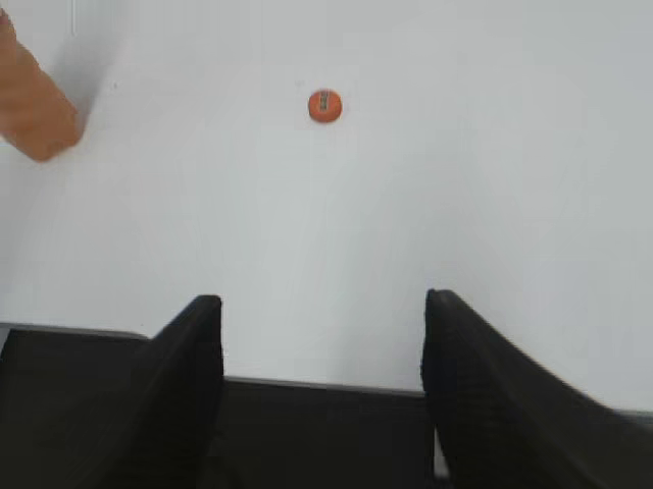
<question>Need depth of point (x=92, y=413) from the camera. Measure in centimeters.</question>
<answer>7.2 cm</answer>
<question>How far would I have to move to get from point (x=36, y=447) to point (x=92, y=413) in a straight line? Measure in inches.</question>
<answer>0.4 in</answer>
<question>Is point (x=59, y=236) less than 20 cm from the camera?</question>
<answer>no</answer>
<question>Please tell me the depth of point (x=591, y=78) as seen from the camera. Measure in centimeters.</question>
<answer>38.6 cm</answer>
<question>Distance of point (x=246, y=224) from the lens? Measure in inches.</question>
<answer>14.3 in</answer>
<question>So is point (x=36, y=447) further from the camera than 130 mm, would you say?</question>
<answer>no</answer>
